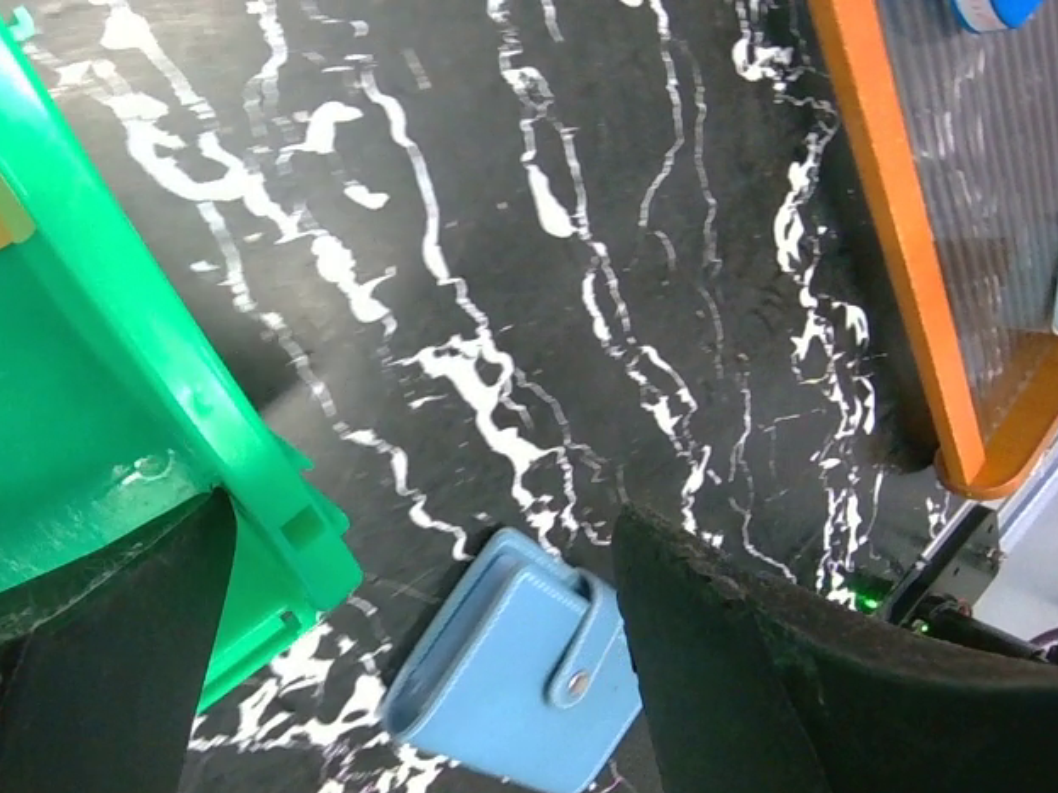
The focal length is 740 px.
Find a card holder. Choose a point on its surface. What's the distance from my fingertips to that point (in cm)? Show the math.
Where the fingertips would meet: at (416, 502), depth ≈ 14.9 cm
Card holder: at (513, 697), depth ≈ 25.3 cm
Forward = object depth − fingertip depth = 25.3 − 14.9 = 10.4 cm
Right of the fingertips ≈ 3.2 cm
Down from the fingertips ≈ 8.0 cm
Total distance = √(forward² + right² + down²) = √(10.4² + 3.2² + 8.0²) = 13.5 cm
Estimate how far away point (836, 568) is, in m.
0.395
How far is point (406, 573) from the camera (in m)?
0.240
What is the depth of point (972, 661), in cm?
6.4
